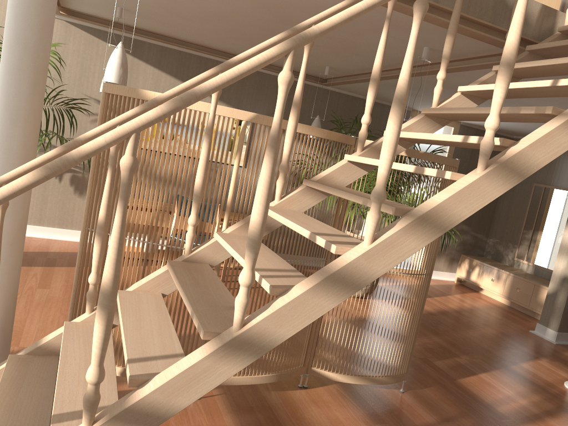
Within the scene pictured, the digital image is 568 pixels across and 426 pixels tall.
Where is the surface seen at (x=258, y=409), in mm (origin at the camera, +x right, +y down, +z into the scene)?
(-145, 1131, 2830)

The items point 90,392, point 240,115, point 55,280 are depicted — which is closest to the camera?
point 90,392

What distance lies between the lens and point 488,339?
5.05 meters

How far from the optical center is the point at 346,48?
4399mm

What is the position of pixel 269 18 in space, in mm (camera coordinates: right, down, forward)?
(-116, -1544, 3895)

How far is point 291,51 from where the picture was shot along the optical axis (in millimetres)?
1500

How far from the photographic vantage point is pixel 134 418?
1.52 meters

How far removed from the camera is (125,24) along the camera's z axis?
5.32 metres

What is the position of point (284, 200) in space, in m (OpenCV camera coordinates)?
(0.00, -0.07, 2.58)

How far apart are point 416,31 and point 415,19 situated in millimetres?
41

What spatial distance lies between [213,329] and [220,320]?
95 mm

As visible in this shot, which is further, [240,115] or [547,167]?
[547,167]

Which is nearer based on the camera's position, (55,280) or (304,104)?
(55,280)

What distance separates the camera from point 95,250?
2.29 meters

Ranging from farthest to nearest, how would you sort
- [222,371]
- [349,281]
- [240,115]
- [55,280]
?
[55,280] → [240,115] → [349,281] → [222,371]

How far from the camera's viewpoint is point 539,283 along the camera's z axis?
6.33m

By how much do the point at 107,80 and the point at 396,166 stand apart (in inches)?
74.5

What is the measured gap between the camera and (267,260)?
6.80 feet

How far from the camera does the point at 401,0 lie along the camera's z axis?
2.81m

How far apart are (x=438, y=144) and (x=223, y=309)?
1.42 meters

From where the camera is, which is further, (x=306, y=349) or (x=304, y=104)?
(x=304, y=104)

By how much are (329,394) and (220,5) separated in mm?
2963

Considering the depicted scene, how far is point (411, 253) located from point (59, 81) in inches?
189
